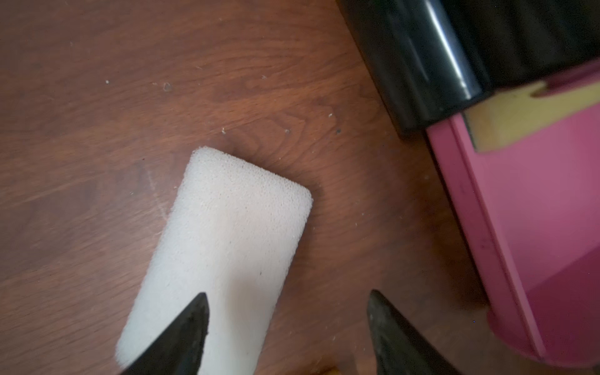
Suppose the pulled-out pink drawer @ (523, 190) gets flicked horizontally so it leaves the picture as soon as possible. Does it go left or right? Right.
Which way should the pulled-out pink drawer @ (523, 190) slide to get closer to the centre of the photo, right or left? Left.
